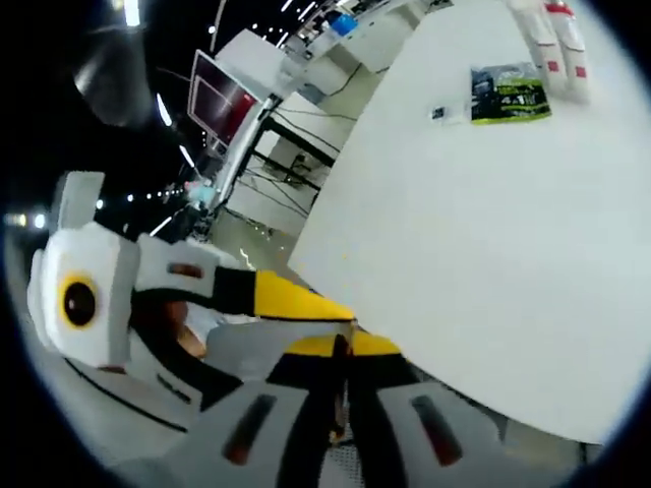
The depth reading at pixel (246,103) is 40 cm.
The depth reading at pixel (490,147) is 18 cm.
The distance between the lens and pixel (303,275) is 36 cm.
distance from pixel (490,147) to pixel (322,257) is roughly 28 cm
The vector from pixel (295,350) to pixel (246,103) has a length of 52 cm.
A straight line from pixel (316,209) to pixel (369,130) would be 19 cm long.
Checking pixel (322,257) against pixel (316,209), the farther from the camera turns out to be pixel (316,209).
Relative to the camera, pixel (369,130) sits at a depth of 38 cm.
